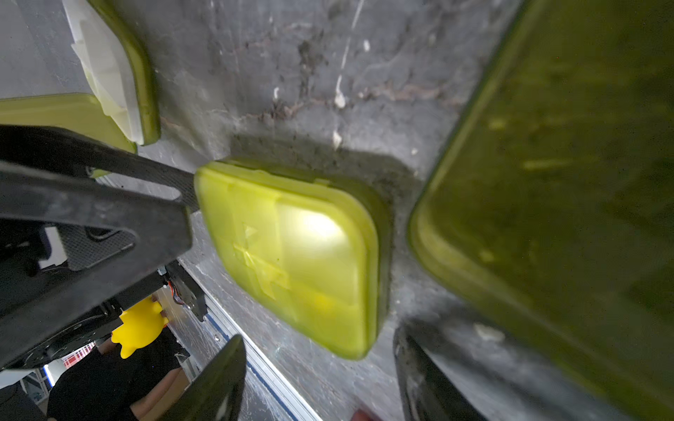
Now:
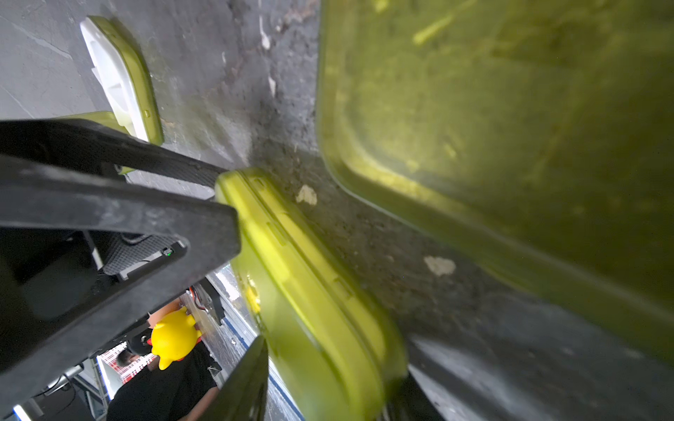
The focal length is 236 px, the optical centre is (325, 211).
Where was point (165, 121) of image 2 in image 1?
[167, 121]
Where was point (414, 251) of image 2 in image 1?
[465, 316]
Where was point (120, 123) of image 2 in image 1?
[106, 111]
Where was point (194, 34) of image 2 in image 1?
[238, 57]
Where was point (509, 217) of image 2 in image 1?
[573, 318]
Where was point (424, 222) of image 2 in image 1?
[486, 300]
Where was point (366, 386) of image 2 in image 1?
moved
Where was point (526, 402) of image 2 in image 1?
out of view
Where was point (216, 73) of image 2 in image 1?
[260, 103]
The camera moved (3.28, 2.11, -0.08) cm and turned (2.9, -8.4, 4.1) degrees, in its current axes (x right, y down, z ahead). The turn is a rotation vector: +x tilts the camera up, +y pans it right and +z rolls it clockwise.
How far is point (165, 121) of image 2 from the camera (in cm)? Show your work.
In image 1: (167, 121)
Lens distortion: small
Without the rotation = (167, 121) rotated by (-2.9, 8.4, -4.1) degrees = (210, 150)
Parallax in x = 210 - 165 = 45 px
Pixels from centre = 210 - 325 = -115 px
Depth = (focal length * move right - pixels from centre * move ahead) / parallax = (236 * 3.28 - (-115) * (-0.08)) / 45 = (774.08 - 9.2) / 45 = 764.88 / 45 = 17.0 cm
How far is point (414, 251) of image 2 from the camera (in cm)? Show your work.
In image 1: (465, 316)
Lens distortion: small
Without the rotation = (465, 316) rotated by (-2.9, 8.4, -4.1) degrees = (530, 330)
Parallax in x = 530 - 414 = 116 px
Pixels from centre = 530 - 325 = 205 px
Depth = (focal length * move right - pixels from centre * move ahead) / parallax = (236 * 3.28 - 205 * (-0.08)) / 116 = (774.08 - (-16.4)) / 116 = 790.48 / 116 = 6.8 cm
